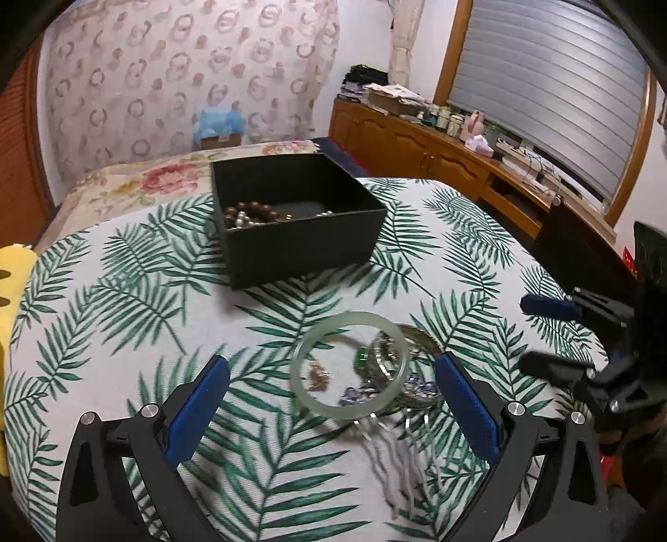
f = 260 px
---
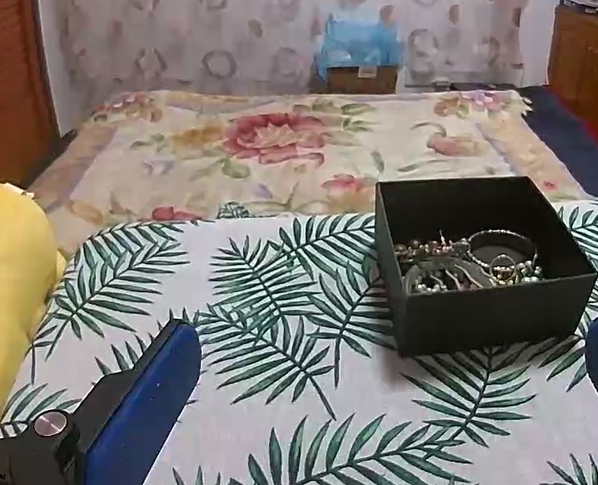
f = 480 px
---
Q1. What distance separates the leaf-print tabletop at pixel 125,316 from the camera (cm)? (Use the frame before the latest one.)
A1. ~14.7 cm

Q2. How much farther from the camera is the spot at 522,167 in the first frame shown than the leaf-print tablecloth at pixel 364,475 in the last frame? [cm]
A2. 90.0 cm

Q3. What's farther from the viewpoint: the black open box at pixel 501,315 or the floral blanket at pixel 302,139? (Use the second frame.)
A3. the floral blanket

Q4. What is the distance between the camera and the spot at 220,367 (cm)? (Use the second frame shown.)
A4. ~30.2 cm

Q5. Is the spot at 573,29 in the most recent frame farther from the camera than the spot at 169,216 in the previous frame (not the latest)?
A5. yes

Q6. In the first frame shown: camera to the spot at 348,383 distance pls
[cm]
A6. ~15.3 cm

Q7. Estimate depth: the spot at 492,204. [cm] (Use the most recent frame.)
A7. ~36.5 cm

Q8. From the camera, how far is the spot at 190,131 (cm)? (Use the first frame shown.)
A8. ~144.7 cm

